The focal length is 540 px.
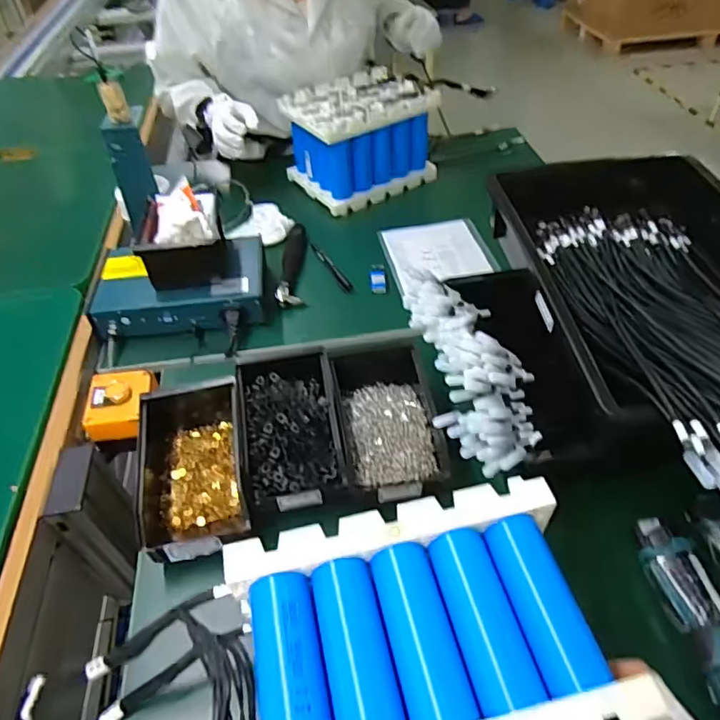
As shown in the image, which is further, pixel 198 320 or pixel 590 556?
pixel 198 320

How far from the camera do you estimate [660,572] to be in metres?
0.49

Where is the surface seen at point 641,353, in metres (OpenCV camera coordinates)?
(0.266, -0.006, 0.514)

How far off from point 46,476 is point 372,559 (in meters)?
0.40

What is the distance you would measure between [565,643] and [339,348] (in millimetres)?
384

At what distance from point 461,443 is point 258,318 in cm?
37.2

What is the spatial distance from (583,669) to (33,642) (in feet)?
1.59

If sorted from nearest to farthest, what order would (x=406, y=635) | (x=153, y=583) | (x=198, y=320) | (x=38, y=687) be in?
(x=406, y=635) < (x=38, y=687) < (x=153, y=583) < (x=198, y=320)

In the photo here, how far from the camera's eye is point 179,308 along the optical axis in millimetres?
745

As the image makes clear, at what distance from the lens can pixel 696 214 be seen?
0.78 m

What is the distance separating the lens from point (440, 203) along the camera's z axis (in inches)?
43.96

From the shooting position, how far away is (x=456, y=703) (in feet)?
1.04

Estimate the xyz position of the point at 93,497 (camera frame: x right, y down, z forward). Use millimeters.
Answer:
(-289, 149, 588)

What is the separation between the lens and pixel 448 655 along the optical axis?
338 millimetres

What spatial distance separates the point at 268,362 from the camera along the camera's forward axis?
0.65m

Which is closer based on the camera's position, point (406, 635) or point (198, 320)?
point (406, 635)

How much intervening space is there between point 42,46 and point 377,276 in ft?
4.89

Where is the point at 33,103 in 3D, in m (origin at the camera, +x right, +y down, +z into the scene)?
(-0.998, -0.784, 1.664)

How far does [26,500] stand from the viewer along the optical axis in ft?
1.82

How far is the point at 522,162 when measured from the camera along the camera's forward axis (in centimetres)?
111.5

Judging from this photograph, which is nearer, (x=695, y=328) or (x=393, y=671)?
(x=393, y=671)

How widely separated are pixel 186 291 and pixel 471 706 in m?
0.61

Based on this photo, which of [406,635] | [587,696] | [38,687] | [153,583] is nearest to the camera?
[587,696]
